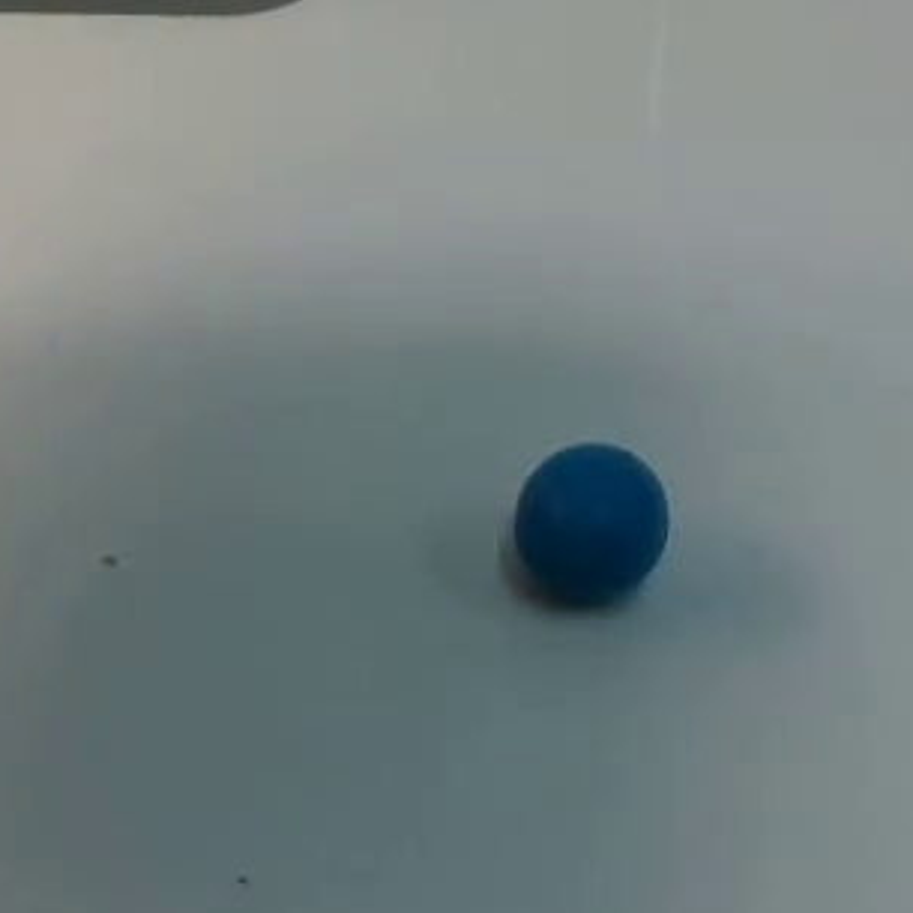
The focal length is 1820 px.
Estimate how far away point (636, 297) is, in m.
0.614
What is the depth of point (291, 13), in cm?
73.6
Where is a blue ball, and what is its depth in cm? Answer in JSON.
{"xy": [591, 519], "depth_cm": 49.5}
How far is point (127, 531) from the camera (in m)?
0.547
